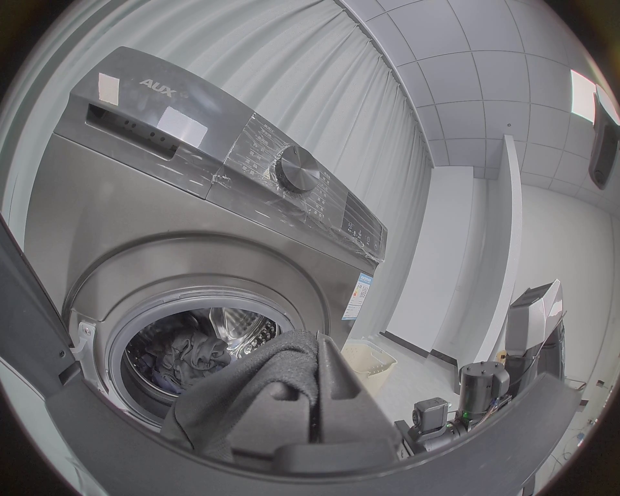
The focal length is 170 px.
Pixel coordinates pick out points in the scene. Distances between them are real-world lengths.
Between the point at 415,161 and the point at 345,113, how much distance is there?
1406 millimetres

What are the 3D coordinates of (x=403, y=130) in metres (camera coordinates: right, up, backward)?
(1.052, 1.303, -1.491)

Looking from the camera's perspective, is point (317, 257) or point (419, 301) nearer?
point (317, 257)

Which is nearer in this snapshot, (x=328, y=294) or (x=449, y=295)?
(x=328, y=294)

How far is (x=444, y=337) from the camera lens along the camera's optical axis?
1658 mm

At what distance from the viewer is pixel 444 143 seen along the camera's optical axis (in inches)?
70.94

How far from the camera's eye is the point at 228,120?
144 mm

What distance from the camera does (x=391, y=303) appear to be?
2054 millimetres

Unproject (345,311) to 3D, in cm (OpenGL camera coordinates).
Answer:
(7.6, -14.0, -34.8)

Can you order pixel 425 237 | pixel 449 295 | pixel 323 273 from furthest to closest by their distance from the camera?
pixel 425 237
pixel 449 295
pixel 323 273

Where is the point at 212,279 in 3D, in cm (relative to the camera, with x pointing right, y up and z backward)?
(-11.7, -4.0, -18.2)

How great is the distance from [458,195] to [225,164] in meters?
3.024

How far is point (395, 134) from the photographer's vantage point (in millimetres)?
1385

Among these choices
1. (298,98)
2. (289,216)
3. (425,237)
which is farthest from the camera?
(425,237)

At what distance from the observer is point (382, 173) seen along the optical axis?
1330 millimetres

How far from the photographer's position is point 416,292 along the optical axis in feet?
6.660

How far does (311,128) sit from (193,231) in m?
0.948

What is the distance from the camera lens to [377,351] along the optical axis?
850 millimetres

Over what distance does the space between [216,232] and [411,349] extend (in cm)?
258.7

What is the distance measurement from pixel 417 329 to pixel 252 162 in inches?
100.36

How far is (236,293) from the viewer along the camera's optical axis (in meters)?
0.200

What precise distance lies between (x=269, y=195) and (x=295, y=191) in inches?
1.33

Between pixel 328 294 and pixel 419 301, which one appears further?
pixel 419 301
